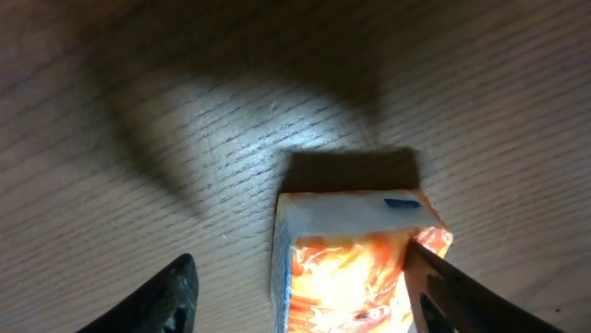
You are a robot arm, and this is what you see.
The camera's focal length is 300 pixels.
Q1. Estimate depth: the spot at pixel <81, 34>. Reply in plain English.
A1. 72 mm.

Q2. Given the spot at pixel <369, 159> and the spot at pixel <211, 21>, return the one farther from the camera. Reply in plain English.
A2. Farther: the spot at pixel <369, 159>

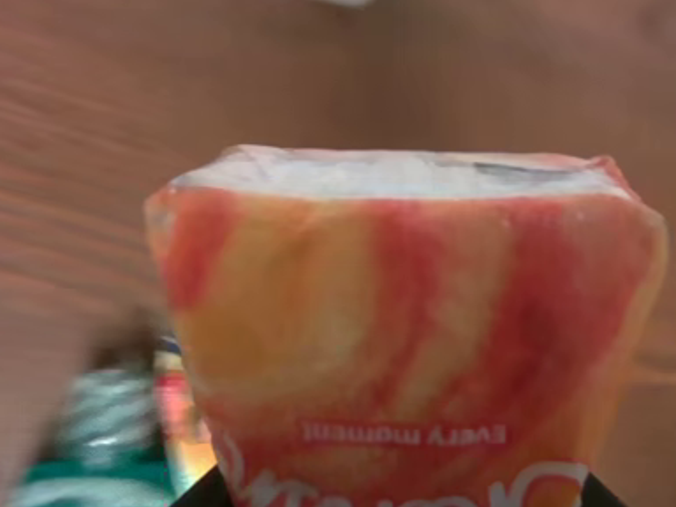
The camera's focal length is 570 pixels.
Q3. Estimate depth: the spot at pixel <513, 323>. Reply in plain English.
A3. 59 mm.

Q4. Given the spot at pixel <668, 27> and the spot at pixel <20, 199>, return the one farther from the camera. Reply in plain English.
A4. Farther: the spot at pixel <668, 27>

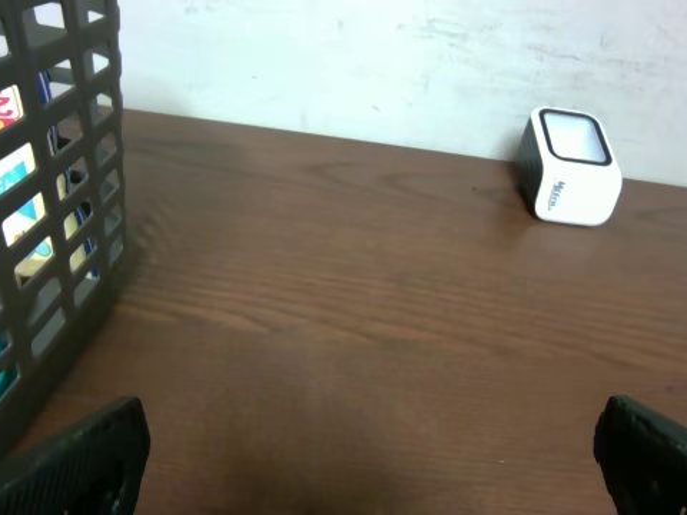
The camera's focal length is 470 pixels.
Q5. Estimate depth: the spot at pixel <236, 336>. Reply in plain English.
A5. 313 mm.

Q6. Given the spot at pixel <448, 146> and the spot at pixel <671, 255>, return the one farther from the camera. Reply in plain English.
A6. Farther: the spot at pixel <448, 146>

